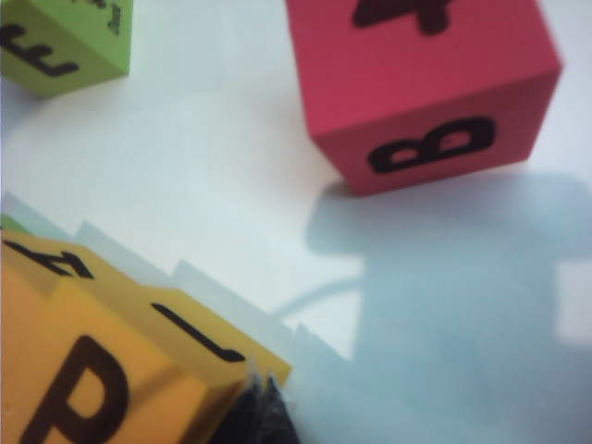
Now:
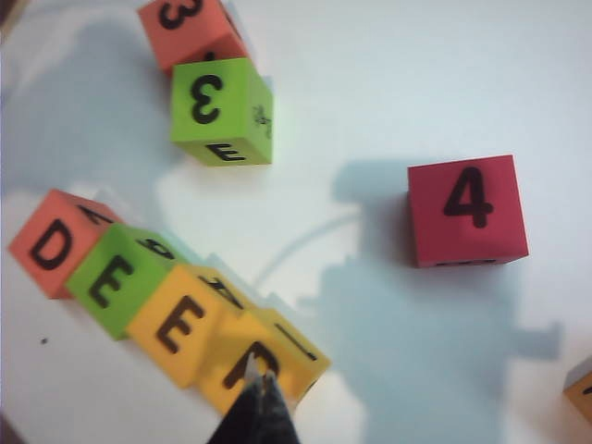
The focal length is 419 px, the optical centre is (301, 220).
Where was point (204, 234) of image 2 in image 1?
[38, 198]
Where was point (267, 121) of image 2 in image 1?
[109, 4]
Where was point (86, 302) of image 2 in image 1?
out of view
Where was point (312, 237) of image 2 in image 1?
[187, 174]
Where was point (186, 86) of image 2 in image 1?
out of view
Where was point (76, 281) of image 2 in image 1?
out of view
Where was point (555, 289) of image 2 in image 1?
out of view
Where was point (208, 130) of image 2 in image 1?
out of view
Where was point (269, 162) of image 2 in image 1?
[124, 73]
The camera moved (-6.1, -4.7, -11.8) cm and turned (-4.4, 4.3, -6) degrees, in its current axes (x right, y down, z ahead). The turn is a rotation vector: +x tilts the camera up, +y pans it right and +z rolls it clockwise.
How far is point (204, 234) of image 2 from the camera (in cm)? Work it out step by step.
Same point in image 1: (38, 198)
Lens distortion: small
With the camera's turn undone = (38, 198) rotated by (4.4, -4.3, 6) degrees = (-5, 133)
Disparity in x = -5 - 204 = -209 px
Pixels from centre = -5 - 301 = -306 px
Depth = (focal length * move right - pixels from centre * move ahead) / disparity = (419 * (-6.1) - (-306) * (-11.8)) / (-209) = (-2555.9 - 3610.8) / (-209) = -6166.7 / (-209) = 29.5 cm
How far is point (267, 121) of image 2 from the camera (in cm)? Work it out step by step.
Same point in image 1: (109, 4)
Lens distortion: small
With the camera's turn undone = (109, 4) rotated by (4.4, -4.3, 6) degrees = (87, -70)
Disparity in y = -70 - 121 = -191 px
Pixels from centre = -70 - 220 = -290 px
Depth = (focal length * move down - pixels from centre * move ahead) / disparity = (419 * (-4.7) - (-290) * (-11.8)) / (-191) = (-1969.3 - 3422) / (-191) = -5391.3 / (-191) = 28.2 cm
